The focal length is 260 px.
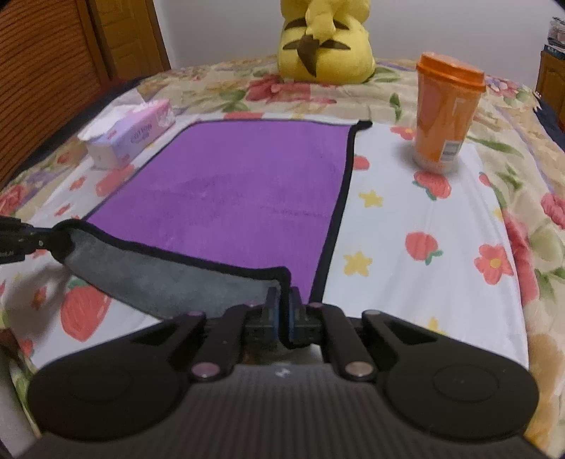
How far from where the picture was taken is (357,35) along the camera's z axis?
47.4 centimetres

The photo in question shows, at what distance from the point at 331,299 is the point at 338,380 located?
13.8cm

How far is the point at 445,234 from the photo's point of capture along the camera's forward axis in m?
0.214

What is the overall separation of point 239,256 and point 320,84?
48.7 centimetres

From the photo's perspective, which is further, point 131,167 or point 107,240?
point 131,167

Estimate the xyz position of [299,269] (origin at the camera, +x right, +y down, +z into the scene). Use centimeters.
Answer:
(1.2, 3.0, 20.7)

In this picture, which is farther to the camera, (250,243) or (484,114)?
(484,114)

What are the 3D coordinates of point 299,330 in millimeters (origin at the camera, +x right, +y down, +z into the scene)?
(5, 35, 89)

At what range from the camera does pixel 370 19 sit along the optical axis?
1.051 meters

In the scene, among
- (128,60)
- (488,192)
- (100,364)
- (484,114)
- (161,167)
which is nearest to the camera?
(100,364)

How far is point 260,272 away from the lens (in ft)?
0.643

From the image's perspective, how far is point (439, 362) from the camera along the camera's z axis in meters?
0.053

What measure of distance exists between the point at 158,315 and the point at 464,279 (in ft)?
0.812

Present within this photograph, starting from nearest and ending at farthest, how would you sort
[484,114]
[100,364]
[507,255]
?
1. [100,364]
2. [507,255]
3. [484,114]

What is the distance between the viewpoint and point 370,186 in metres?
0.268

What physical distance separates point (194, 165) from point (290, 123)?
156mm

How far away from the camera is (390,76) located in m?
0.574

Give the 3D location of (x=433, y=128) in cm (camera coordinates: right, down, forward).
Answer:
(16.4, -11.4, 23.9)

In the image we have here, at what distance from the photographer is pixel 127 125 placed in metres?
0.350

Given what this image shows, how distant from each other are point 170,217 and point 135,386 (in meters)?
0.241

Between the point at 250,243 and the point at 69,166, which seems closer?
the point at 250,243

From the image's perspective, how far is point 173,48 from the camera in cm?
147.2

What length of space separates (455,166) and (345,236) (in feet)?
0.649
